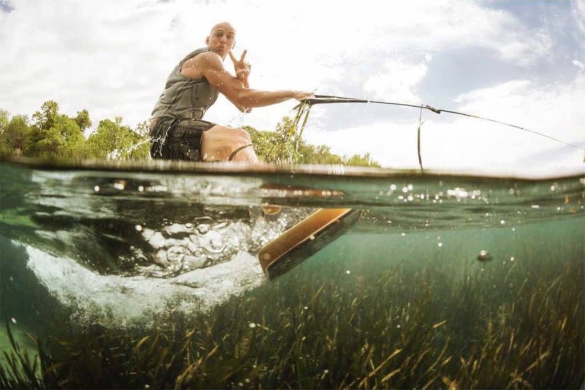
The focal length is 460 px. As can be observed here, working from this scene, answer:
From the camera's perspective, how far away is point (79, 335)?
244cm

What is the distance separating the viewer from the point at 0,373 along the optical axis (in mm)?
2812

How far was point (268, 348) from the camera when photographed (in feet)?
7.85

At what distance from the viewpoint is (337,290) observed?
2.68m

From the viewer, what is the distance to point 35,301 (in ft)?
9.32

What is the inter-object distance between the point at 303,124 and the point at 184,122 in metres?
0.60

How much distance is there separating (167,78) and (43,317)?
5.21ft

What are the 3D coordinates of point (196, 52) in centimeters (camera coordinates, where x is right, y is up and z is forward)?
(-48, 72, 233)

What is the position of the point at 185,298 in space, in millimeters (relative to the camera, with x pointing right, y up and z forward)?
(-583, -565, 2514)

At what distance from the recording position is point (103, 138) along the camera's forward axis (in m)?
2.40

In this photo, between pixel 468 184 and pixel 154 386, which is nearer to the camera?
pixel 154 386

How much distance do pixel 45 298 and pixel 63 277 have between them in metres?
0.24

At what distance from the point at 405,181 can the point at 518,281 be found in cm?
123

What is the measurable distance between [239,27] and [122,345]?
1743 millimetres

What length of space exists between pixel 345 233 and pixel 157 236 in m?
1.17

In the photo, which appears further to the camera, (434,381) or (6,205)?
(6,205)

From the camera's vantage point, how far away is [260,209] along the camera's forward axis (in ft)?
8.82

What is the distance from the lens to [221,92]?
92.4 inches

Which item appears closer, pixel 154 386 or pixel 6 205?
pixel 154 386

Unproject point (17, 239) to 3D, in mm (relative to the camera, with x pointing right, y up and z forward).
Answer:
(-2057, -334, 3463)

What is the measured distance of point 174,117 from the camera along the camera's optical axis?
2344 millimetres
